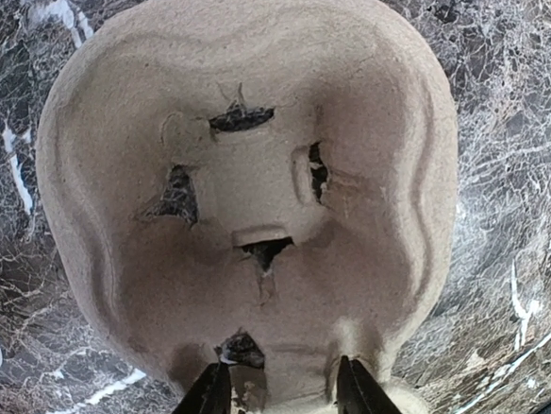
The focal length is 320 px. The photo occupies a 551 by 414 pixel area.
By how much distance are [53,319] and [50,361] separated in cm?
3.4

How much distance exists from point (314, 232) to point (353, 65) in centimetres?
6.3

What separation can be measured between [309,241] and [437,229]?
0.052m

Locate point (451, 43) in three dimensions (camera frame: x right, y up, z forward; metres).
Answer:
(0.068, 0.063, 0.102)

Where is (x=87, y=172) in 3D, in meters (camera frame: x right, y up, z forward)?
(-0.047, 0.008, 0.071)

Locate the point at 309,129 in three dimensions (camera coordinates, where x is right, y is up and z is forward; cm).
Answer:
(1.2, 2.6, 10.9)

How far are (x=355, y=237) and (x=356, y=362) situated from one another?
39 millimetres

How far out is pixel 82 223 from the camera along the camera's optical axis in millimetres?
70

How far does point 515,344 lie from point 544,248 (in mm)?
64

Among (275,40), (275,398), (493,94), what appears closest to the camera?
(275,40)

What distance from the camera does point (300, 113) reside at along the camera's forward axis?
0.348ft

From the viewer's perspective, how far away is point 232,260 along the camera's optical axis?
0.117 metres

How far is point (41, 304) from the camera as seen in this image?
0.125 metres

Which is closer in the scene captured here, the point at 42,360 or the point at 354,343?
the point at 354,343

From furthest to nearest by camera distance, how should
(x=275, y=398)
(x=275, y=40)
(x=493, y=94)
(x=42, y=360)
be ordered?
(x=42, y=360) > (x=493, y=94) > (x=275, y=398) > (x=275, y=40)

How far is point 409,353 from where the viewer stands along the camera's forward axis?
0.140 metres

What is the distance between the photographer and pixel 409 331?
83mm

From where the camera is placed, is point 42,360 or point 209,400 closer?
point 209,400

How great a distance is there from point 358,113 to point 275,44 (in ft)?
0.103

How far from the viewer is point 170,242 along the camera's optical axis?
10.4cm

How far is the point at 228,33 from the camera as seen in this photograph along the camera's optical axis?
6.0 centimetres

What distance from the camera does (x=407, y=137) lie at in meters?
0.070

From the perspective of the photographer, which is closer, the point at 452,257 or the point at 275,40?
the point at 275,40
